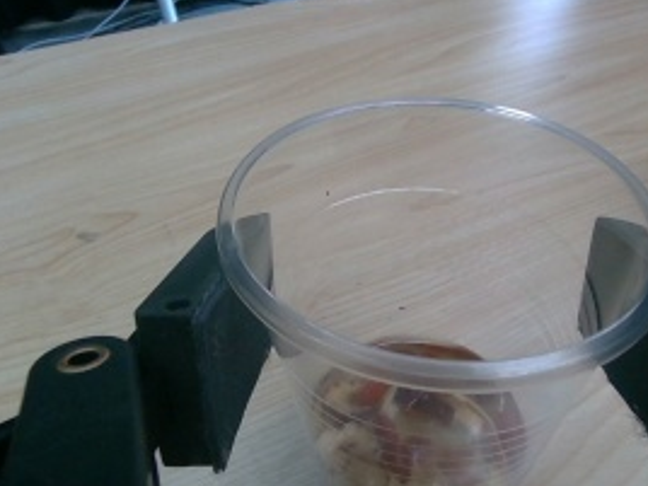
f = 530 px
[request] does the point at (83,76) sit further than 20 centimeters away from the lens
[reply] yes
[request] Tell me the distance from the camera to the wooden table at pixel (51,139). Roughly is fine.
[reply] 29 centimeters
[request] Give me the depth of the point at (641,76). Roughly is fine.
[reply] 29 centimeters
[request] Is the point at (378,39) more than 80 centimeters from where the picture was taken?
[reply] no
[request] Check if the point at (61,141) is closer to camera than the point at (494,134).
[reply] no
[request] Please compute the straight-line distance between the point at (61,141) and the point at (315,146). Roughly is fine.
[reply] 22 centimeters
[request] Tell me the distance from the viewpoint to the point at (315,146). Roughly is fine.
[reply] 11 centimeters
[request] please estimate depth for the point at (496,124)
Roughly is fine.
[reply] 12 centimeters
